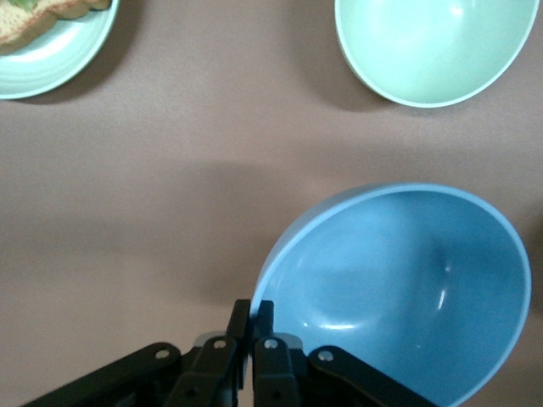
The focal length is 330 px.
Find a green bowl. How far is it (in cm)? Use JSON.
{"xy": [422, 52], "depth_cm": 26.3}
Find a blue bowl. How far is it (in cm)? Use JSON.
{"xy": [405, 275], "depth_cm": 18.8}
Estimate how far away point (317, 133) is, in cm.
28.6
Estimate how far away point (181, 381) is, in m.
0.090
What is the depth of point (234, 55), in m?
0.269
